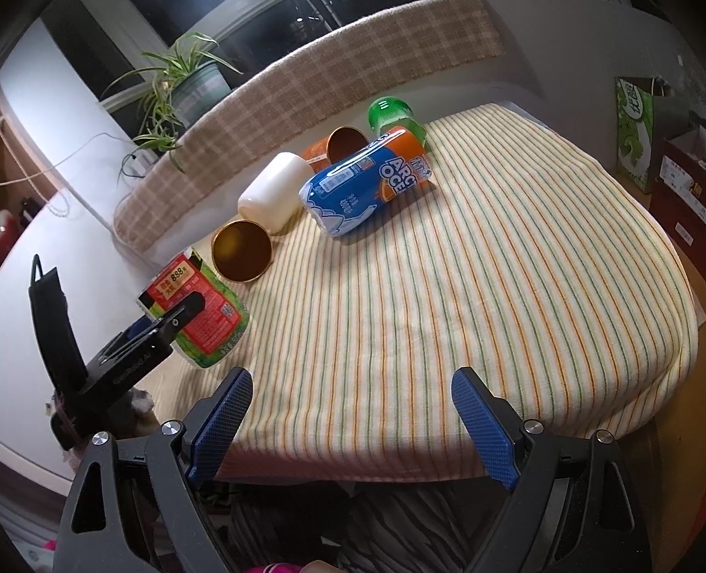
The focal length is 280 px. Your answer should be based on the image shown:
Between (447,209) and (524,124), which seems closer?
(447,209)

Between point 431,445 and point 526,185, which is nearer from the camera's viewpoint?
point 431,445

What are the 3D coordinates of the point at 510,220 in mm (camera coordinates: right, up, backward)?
(126, 53, -194)

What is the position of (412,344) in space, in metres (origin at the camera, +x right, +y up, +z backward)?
(0.039, -0.038, -0.177)

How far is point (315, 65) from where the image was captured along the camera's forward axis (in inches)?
12.85

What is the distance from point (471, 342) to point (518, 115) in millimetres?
326

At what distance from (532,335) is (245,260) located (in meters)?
0.301

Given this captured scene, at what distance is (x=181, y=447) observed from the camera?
2.39 inches

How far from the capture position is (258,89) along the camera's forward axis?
1.146 feet

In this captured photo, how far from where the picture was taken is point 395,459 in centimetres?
14.6

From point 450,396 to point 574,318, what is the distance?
9.2cm

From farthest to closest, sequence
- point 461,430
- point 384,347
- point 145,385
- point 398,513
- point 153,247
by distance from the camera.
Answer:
point 153,247
point 145,385
point 398,513
point 384,347
point 461,430

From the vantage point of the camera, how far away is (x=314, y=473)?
17.9 centimetres

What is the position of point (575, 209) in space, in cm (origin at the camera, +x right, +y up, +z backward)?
(18.0, 6.4, -16.6)

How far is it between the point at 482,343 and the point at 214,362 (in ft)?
0.706

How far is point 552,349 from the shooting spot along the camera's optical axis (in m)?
0.128

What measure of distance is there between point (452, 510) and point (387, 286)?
0.870 feet

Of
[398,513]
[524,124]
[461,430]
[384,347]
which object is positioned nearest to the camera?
[461,430]

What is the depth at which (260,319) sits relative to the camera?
0.268m

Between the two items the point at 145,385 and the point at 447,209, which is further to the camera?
the point at 145,385

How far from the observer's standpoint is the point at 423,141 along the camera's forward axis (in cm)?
28.3

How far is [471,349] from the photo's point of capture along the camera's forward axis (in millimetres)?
155

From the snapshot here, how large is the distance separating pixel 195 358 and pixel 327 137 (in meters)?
0.283
